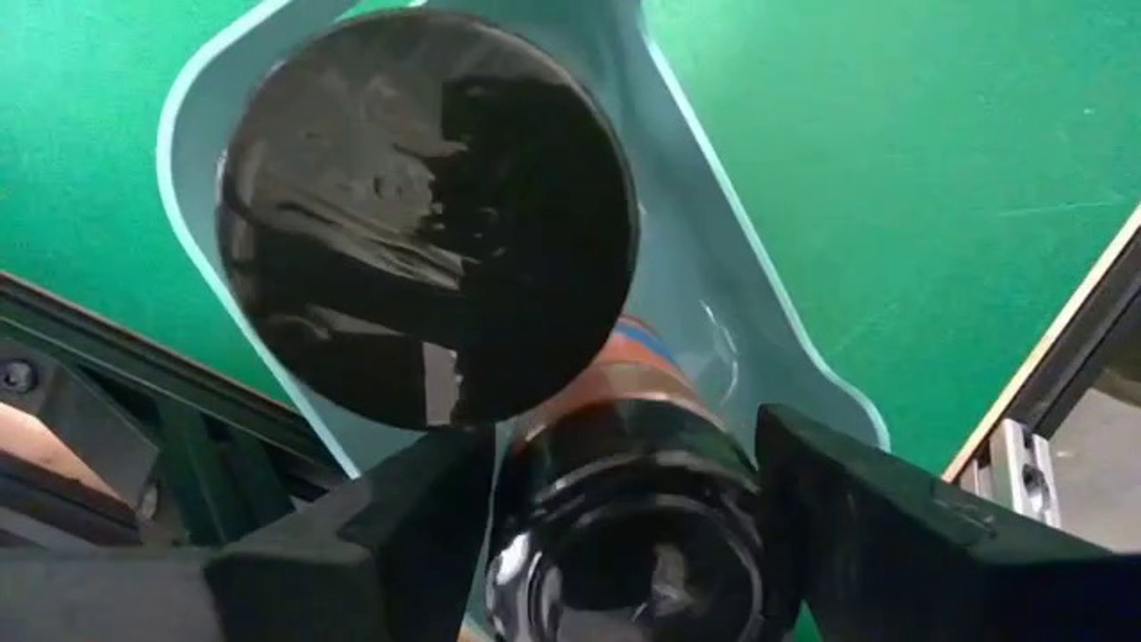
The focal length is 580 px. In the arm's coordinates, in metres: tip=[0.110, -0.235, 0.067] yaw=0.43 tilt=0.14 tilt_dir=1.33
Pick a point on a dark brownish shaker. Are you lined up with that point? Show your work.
Dark brownish shaker: pixel (628, 468)
Spot straight below the gripper: (629, 427)
Offset right in the image: about -0.006 m
Offset up in the image: about 0.008 m, ignoring height (the point only appears below the landing spot because of the viewpoint)
Image right, in the arm's axes = (cos(yaw), sin(yaw)) = (cos(0.43), sin(0.43)) = (0.909, 0.417)
Image up, in the arm's axes = (-sin(yaw), cos(yaw)) = (-0.417, 0.909)
Move = offset right * image right + offset up * image up = -0.006 * (0.909, 0.417) + 0.008 * (-0.417, 0.909) = (-0.009, 0.005) m
Goal = tip + move = (0.110, -0.235) + (-0.009, 0.005) = (0.101, -0.230) m
Distance to move = sqrt((-0.009)^2 + 0.005^2) = 0.010 m
Lined up (within 0.02 m)? 0.010 < 0.02, so yes
